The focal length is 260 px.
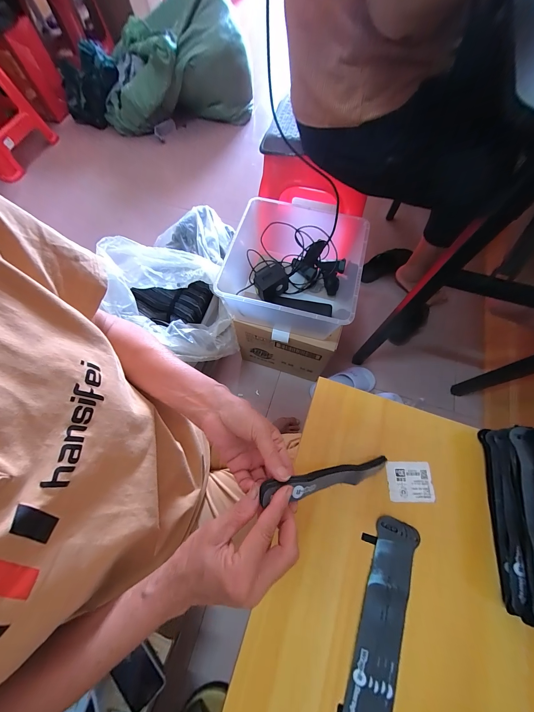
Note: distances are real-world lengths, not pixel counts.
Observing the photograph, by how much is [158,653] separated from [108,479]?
0.59 meters

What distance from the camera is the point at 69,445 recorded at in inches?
7.53

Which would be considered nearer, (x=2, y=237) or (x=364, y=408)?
(x=2, y=237)

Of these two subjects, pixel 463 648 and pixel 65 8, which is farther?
pixel 65 8

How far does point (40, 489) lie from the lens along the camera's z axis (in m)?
0.17

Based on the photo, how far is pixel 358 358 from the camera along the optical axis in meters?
0.92

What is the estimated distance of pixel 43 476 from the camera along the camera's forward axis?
175 millimetres

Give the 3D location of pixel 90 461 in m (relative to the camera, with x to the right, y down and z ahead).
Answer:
(-0.141, 0.084, 0.206)

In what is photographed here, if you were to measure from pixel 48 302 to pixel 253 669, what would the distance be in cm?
42.7

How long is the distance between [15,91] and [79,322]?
2.00m

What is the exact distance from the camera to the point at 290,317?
1.813ft

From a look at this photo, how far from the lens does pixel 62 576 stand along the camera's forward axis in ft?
0.61

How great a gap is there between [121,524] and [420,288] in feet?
1.98

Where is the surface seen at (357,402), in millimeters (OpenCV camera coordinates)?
(131, 68, 375)

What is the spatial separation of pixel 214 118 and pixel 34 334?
1945mm

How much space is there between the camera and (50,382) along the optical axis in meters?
0.18

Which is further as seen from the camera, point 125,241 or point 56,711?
point 125,241

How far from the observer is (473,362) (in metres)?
0.91

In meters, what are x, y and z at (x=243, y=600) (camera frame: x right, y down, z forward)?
(-0.018, 0.187, 0.198)

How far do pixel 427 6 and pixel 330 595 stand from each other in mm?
901

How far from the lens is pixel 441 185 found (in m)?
0.63

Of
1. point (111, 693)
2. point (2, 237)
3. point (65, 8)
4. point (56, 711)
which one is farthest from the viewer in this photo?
point (65, 8)

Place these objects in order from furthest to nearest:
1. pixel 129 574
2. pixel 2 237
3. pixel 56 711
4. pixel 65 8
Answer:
pixel 65 8, pixel 129 574, pixel 56 711, pixel 2 237
